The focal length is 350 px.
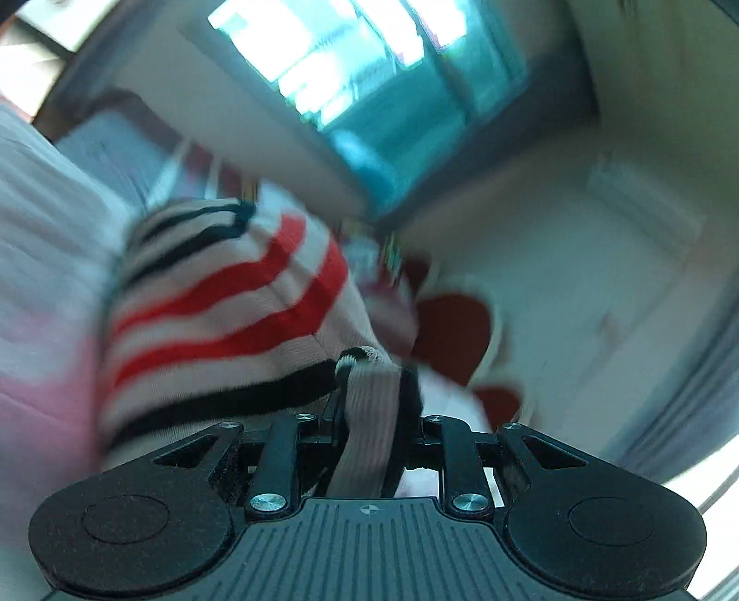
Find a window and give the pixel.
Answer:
[351,70]

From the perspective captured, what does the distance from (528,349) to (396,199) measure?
1.199 m

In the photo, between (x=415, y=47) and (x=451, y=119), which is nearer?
(x=415, y=47)

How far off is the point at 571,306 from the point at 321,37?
1978mm

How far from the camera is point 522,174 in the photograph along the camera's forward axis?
6.863 ft

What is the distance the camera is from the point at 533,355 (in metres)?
1.647

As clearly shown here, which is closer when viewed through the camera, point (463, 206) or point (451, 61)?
point (451, 61)

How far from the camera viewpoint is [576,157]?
1883 mm

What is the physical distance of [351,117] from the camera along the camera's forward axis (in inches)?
70.98

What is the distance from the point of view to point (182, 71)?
110.4 cm

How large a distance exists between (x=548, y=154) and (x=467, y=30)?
41.98 inches

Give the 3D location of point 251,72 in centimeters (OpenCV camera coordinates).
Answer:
(-55.7, -118.5, 127.6)

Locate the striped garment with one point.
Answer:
(222, 315)

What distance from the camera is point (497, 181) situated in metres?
2.146

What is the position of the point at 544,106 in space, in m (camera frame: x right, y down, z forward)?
(1.184, -1.406, 1.738)

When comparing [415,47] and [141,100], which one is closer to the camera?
[141,100]

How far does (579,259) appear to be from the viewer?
1.664 meters

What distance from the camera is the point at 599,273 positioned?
156.8cm
